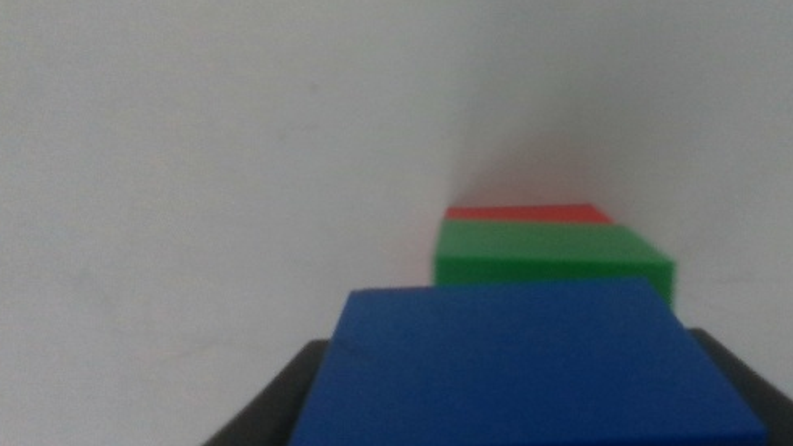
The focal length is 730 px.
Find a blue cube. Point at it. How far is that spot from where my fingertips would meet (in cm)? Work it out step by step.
Where the fingertips would meet: pixel (516, 397), depth: about 11.9 cm
Blue cube: pixel (541, 390), depth: about 12.1 cm
Forward = object depth - fingertip depth = 12.1 - 11.9 = 0.2 cm
Right of the fingertips: about 0.4 cm
Down from the fingertips: about -0.1 cm
Distance = sqrt(forward^2 + right^2 + down^2) = sqrt(0.2^2 + 0.4^2 + (-0.1)^2) = 0.5 cm
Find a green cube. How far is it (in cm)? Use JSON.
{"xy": [490, 252], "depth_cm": 19.1}
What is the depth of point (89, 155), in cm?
24.5
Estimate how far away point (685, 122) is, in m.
0.256
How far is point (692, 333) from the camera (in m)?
0.122
